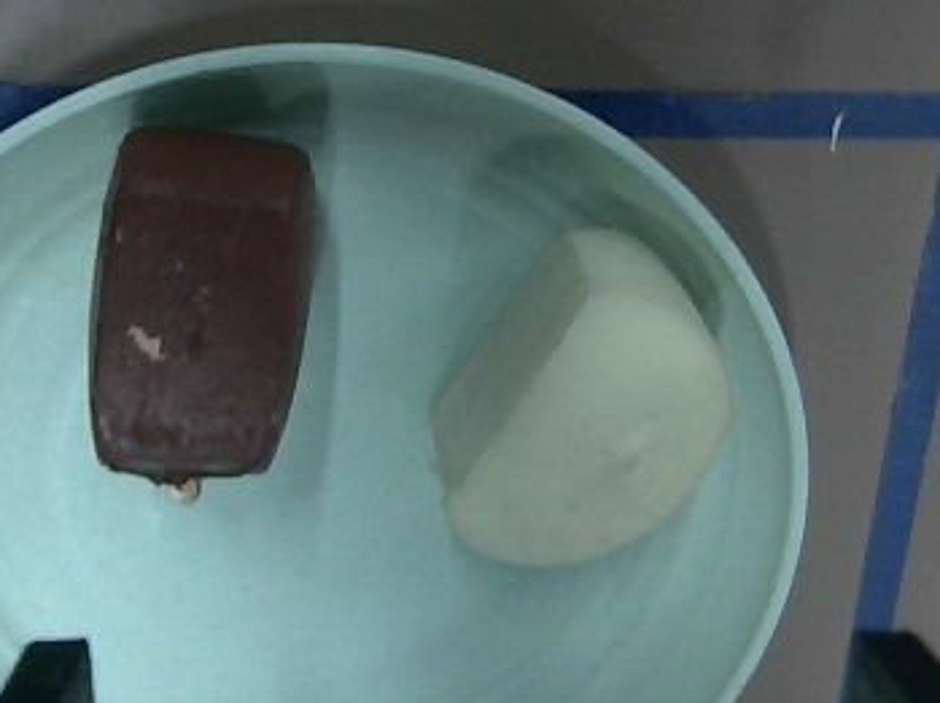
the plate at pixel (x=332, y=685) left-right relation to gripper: left
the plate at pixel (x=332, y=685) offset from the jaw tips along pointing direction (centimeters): 12
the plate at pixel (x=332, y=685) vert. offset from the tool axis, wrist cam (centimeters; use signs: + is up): -6
